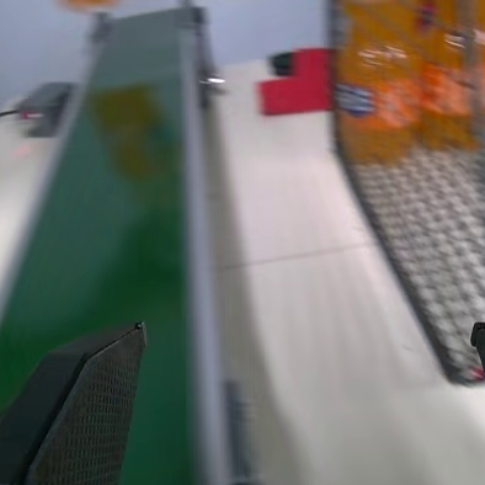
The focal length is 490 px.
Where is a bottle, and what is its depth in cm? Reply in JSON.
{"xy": [378, 97], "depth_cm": 34.6}
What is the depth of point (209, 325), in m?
0.186
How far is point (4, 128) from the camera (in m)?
0.555
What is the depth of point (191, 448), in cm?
14.7
